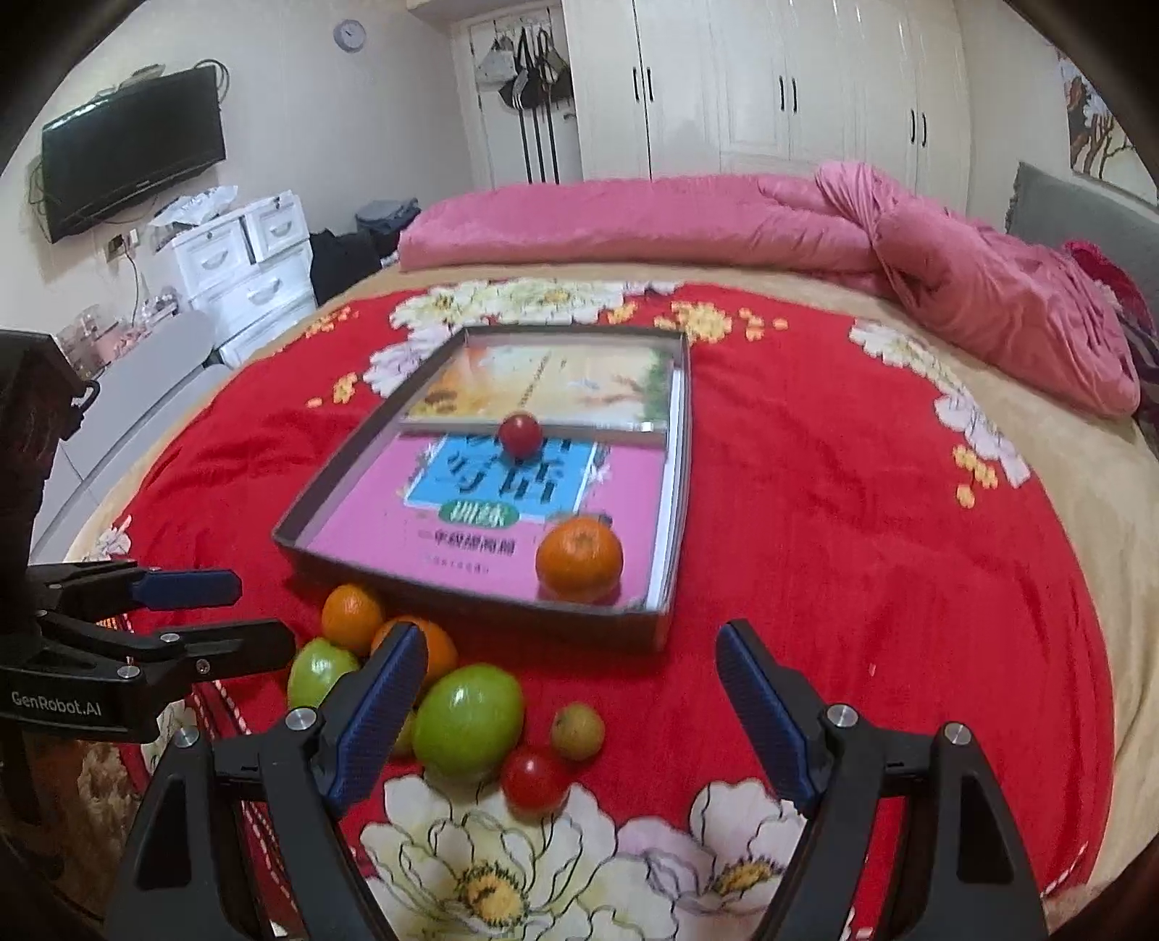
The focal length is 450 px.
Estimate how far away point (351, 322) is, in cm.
53.9
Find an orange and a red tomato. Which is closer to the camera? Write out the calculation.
Orange: pixel (579, 559), depth ≈ 19.4 cm
Red tomato: pixel (520, 433), depth ≈ 28.3 cm
Comparison: 19.4 < 28.3
Answer: orange
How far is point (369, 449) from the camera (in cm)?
30.5
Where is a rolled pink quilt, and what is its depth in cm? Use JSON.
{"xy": [724, 224], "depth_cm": 60.4}
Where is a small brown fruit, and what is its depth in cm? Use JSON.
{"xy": [577, 732], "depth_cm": 15.9}
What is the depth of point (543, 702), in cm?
18.4
